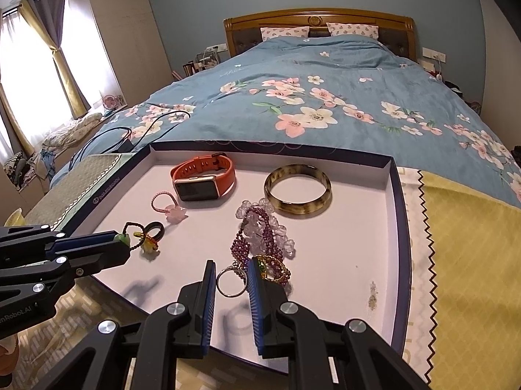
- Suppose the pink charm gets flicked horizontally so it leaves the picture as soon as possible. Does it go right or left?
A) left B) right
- A) left
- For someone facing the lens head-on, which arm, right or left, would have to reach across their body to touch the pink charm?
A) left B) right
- A) left
